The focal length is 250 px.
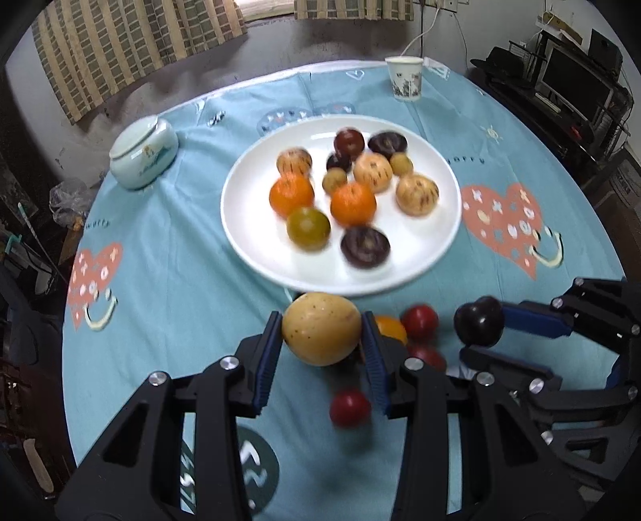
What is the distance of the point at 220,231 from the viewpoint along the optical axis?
0.262 m

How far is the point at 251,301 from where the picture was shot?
0.716 feet

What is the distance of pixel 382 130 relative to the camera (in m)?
0.293

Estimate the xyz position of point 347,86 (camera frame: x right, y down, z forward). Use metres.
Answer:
(0.055, -0.337, 0.411)

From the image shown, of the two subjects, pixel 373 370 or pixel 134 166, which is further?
pixel 134 166

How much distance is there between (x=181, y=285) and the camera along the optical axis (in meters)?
0.234

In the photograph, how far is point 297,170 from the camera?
0.258 meters

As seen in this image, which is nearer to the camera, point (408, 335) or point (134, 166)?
point (408, 335)

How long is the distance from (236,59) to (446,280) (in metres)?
1.073

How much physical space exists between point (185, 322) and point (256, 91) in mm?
475

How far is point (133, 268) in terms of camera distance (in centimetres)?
24.8

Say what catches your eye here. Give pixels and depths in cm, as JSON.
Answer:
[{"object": "paper cup", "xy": [404, 78], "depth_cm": 33.9}, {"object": "teal cloth", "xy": [169, 257], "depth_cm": 25.3}, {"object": "white plate", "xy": [248, 223], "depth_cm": 24.6}, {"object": "lidded ceramic jar", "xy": [142, 152], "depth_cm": 28.3}, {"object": "plum", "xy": [478, 326], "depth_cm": 10.2}, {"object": "yellow-tan round fruit", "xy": [320, 328], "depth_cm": 10.2}]

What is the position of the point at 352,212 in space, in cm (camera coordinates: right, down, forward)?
(2.9, -3.8, 22.1)

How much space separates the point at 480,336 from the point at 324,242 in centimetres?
15.1

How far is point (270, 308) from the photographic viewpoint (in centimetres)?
21.3

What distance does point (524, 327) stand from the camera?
0.332 ft

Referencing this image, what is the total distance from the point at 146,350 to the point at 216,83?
3.446 feet

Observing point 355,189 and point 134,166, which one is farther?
point 134,166
